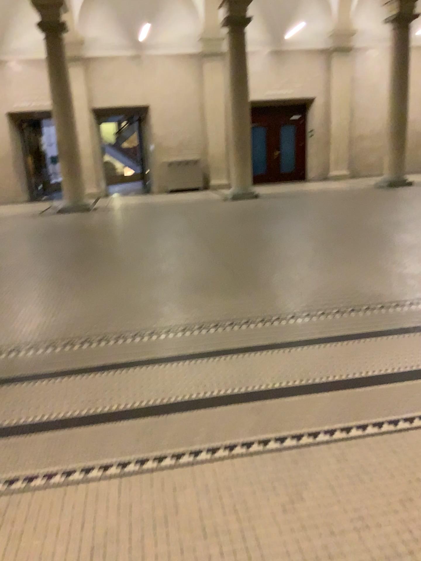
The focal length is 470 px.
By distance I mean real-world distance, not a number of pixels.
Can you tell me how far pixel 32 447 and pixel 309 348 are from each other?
180 centimetres

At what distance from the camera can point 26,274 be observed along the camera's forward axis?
4941 mm

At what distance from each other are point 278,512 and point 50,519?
0.86 meters

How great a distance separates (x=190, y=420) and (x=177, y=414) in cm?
10

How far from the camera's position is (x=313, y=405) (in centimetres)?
239

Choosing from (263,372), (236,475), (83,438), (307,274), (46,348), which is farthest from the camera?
(307,274)

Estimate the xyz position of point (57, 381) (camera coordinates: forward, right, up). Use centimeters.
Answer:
(288, -94, -66)

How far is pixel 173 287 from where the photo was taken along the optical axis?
4.65 meters

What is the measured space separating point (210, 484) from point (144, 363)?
1288 mm

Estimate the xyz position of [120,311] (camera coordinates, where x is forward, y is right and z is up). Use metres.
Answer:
(4.02, -0.77, -0.32)

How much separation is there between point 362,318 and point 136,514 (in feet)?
7.69

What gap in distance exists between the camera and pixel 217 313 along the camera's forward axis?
3.95 meters

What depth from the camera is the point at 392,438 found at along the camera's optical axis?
2.11 metres

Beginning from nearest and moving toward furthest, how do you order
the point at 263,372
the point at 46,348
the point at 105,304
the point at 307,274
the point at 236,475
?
the point at 236,475
the point at 263,372
the point at 46,348
the point at 105,304
the point at 307,274

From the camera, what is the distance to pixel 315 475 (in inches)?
75.8

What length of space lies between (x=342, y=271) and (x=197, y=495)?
3395 millimetres

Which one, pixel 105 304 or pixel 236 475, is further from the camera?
pixel 105 304

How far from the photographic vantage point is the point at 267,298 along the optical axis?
4.31 metres

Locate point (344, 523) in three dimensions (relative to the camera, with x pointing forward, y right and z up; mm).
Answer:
(1689, 488, -903)

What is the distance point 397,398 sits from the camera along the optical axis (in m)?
2.34

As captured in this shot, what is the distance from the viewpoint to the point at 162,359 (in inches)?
122

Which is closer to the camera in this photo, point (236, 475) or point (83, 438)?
point (236, 475)
